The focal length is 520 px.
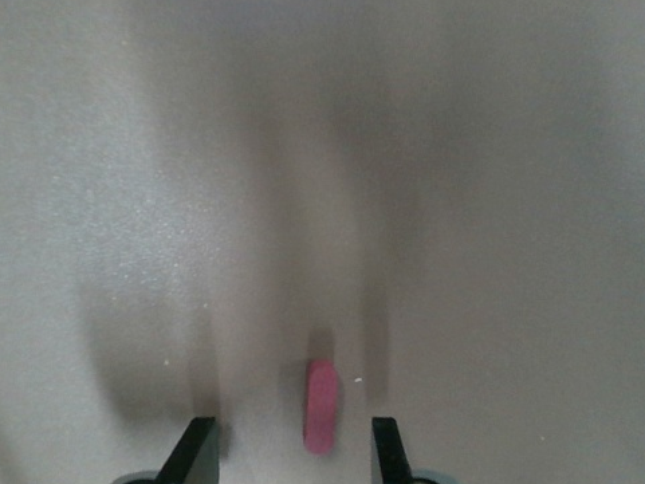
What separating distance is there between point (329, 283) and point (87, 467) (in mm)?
92

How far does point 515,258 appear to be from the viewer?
0.160 meters

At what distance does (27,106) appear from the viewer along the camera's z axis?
0.462ft

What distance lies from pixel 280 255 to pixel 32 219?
0.070 m

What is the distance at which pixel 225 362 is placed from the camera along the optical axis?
15.6 centimetres

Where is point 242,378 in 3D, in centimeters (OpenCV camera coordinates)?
(-2.4, 4.1, 15.7)

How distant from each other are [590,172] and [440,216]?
49mm

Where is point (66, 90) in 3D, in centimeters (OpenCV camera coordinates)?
(-7.0, -4.1, 14.1)

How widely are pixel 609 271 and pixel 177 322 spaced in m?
0.135

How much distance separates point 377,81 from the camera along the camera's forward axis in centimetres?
14.9

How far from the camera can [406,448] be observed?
16.5 centimetres

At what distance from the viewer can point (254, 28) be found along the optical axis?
14.4cm

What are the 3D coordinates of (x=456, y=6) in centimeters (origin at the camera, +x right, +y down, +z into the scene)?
(3.8, -6.8, 14.9)

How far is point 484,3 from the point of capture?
0.149m

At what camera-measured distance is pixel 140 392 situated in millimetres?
154

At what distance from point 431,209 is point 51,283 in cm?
11.2

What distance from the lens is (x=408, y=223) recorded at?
6.13 inches

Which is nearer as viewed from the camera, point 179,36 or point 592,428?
point 179,36

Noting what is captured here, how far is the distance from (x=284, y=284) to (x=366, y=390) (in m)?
0.042

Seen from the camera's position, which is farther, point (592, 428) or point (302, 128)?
point (592, 428)
